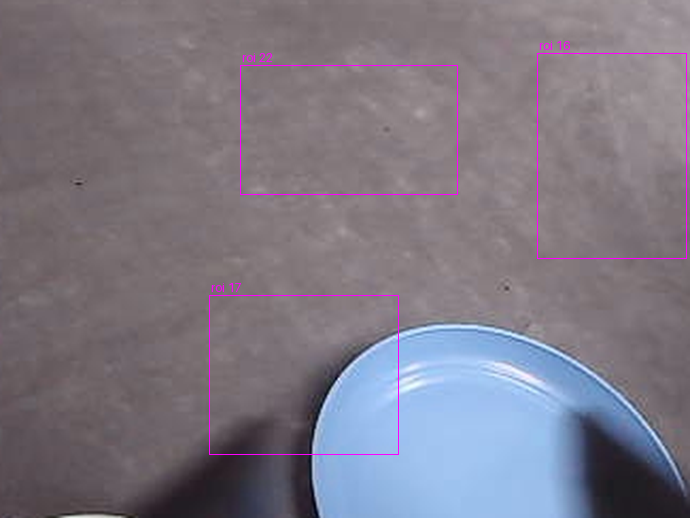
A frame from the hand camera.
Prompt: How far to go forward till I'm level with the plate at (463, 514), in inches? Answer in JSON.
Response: {"estimate_in": 11.2}

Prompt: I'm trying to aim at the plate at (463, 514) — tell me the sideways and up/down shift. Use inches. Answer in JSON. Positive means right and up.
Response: {"right_in": 0.7, "up_in": -9.2}

